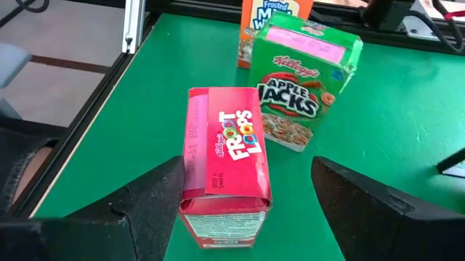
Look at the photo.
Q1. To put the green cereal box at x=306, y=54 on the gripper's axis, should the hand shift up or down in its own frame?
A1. up

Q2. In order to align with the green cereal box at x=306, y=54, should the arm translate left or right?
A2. right

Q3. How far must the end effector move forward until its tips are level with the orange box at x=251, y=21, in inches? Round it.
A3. 8 inches

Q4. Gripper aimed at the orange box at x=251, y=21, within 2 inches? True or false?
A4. false

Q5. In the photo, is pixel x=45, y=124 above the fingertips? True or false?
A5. true

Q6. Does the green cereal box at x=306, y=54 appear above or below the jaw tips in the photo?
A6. above

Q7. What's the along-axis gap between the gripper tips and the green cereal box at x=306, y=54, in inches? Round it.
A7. 3 inches

